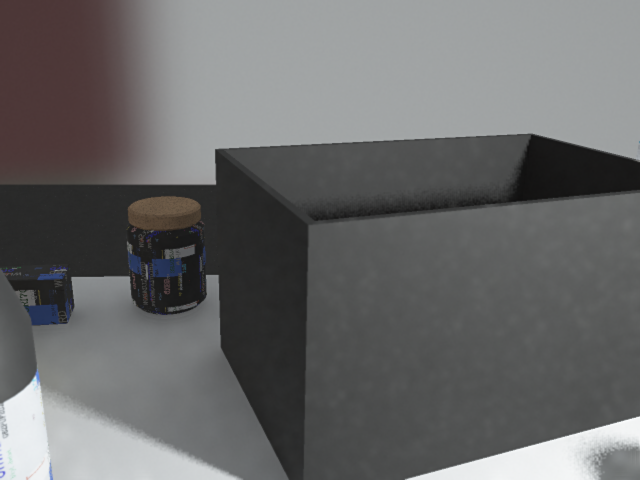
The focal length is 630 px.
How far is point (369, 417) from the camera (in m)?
0.36
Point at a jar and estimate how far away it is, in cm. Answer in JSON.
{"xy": [166, 255], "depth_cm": 57.0}
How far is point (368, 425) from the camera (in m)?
0.36
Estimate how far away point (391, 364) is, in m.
0.36
